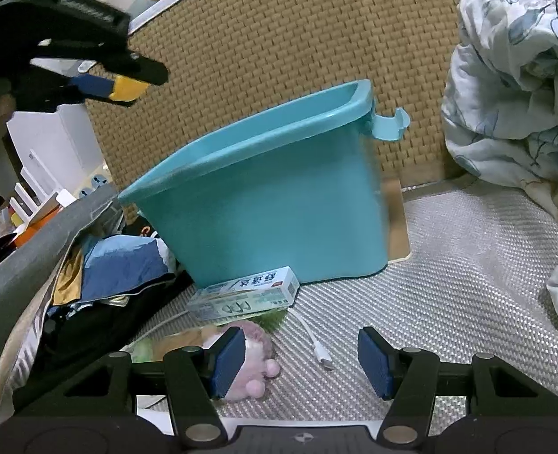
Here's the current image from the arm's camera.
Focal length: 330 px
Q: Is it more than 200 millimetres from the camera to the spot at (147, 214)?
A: yes
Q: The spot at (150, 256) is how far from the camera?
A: approximately 445 millimetres
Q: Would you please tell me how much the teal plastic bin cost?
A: I'm sorry, but I can't tell its price from the photo.
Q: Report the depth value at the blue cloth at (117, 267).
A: approximately 431 millimetres
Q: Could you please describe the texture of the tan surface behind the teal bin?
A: A woven-looking texture
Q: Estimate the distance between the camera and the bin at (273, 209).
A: approximately 281 millimetres
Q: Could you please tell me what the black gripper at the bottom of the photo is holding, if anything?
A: Nothing
